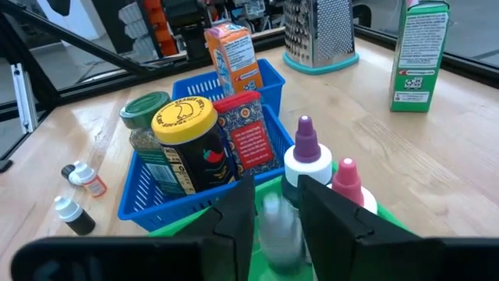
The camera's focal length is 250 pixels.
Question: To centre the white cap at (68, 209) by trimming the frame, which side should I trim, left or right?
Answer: right

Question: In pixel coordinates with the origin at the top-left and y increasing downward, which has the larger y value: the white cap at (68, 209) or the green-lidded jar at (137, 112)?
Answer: the white cap

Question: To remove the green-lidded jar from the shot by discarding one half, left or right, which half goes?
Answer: left

